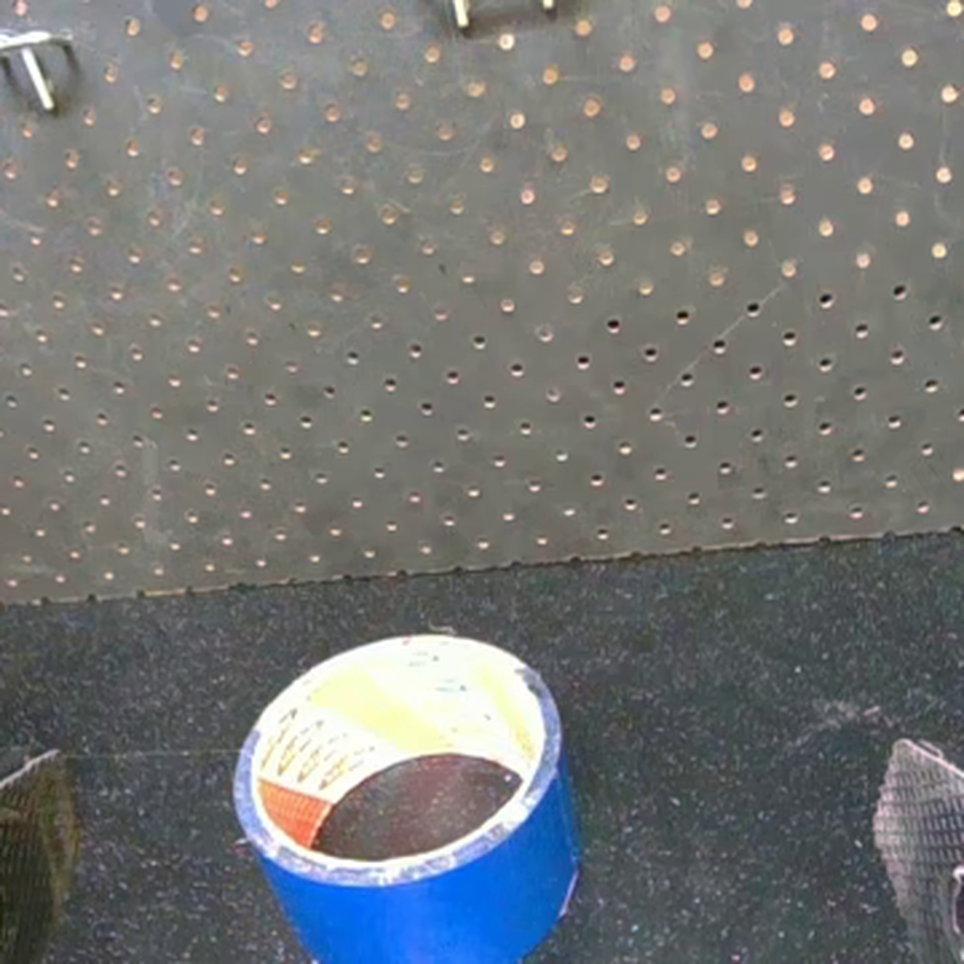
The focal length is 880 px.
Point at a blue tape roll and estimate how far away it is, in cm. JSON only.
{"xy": [461, 901], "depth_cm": 21.6}
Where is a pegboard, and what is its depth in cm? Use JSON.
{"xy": [617, 279], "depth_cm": 32.3}
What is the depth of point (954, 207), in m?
0.298
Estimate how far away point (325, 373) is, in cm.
35.5
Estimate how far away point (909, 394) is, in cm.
33.0
